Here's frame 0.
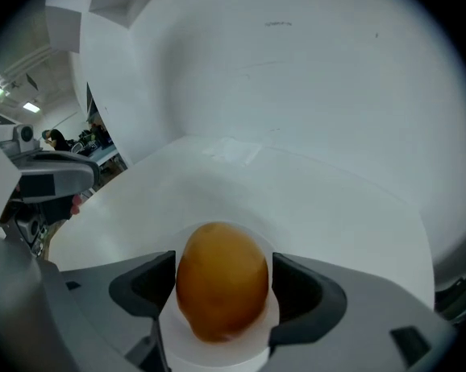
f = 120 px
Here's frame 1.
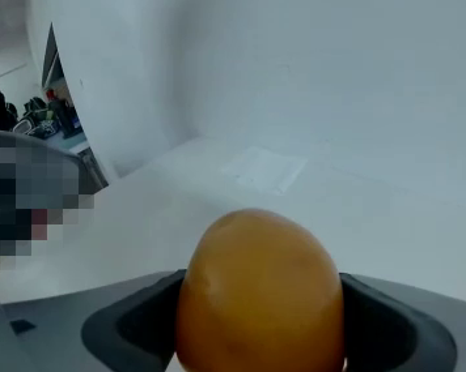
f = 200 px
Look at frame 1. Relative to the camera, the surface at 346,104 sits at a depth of 9.7 inches.
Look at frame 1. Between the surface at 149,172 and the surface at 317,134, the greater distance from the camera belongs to the surface at 149,172.
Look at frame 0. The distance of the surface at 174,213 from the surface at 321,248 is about 8.9 inches.
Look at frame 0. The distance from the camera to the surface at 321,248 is 5.1 inches.
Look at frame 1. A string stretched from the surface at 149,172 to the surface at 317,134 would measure 13.6 inches.
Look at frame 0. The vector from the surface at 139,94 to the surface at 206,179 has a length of 22.3 inches.
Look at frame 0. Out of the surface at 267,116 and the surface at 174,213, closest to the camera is the surface at 174,213.
